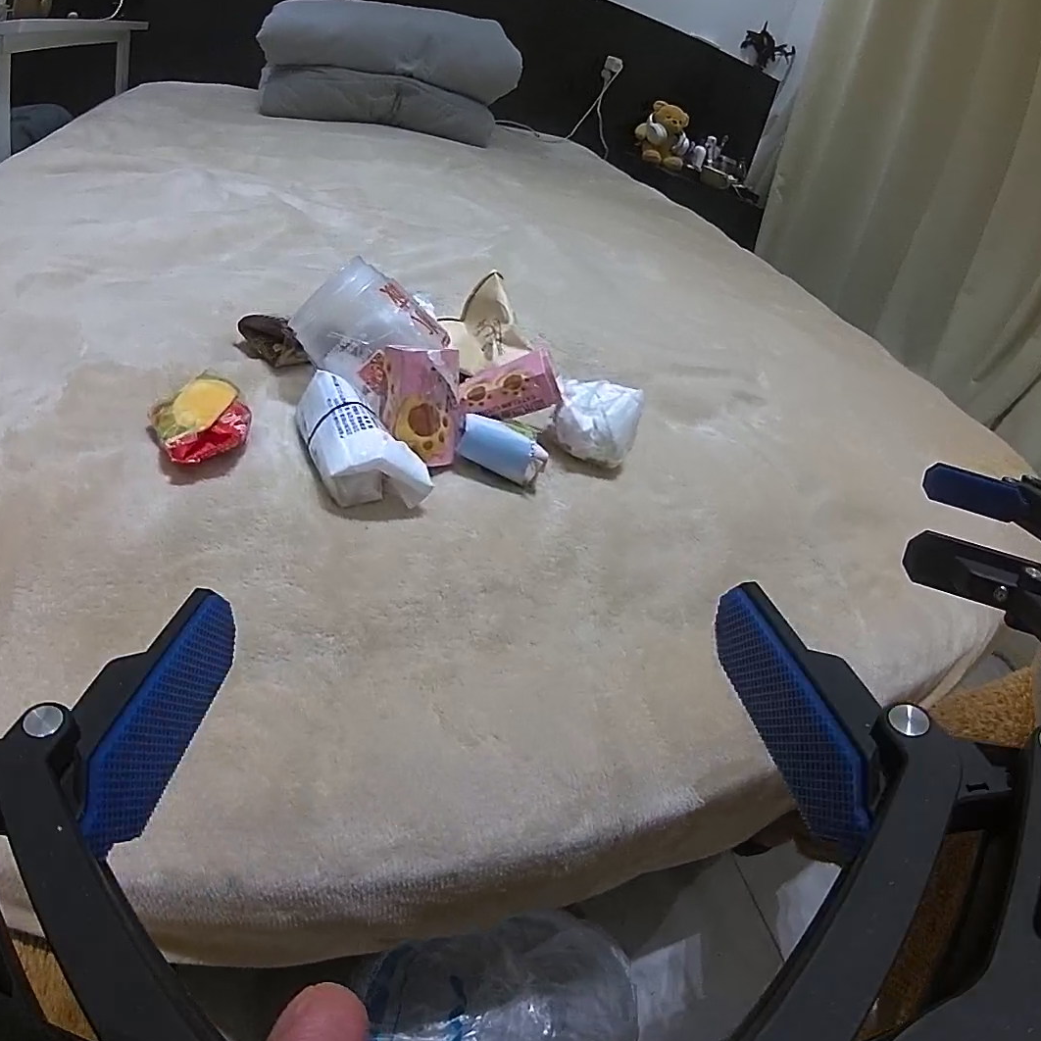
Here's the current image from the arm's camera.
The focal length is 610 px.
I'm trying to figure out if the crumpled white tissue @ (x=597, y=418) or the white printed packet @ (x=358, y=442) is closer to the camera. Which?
the white printed packet

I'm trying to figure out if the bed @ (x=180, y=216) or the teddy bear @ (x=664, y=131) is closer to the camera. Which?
the bed

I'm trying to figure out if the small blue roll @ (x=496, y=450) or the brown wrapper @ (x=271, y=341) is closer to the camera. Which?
the small blue roll

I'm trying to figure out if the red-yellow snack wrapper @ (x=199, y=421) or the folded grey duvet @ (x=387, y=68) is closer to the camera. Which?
the red-yellow snack wrapper

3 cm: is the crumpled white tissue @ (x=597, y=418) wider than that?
yes

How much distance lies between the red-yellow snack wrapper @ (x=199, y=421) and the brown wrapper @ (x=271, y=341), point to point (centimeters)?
11.5 cm

